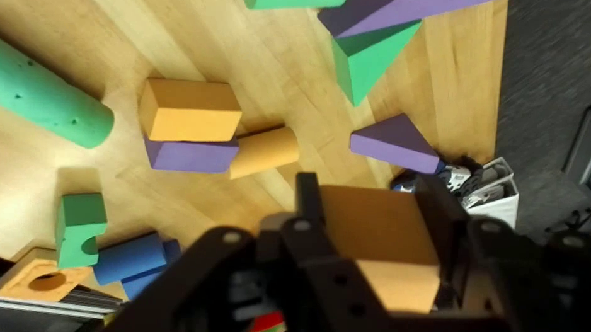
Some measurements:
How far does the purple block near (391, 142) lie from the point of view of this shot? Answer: Around 21.9in.
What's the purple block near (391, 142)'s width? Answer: Around 3.5in.
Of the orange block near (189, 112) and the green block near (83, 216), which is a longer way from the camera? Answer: The green block.
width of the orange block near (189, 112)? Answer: Around 2.0in.
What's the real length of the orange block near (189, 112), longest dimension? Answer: Around 3.4in.
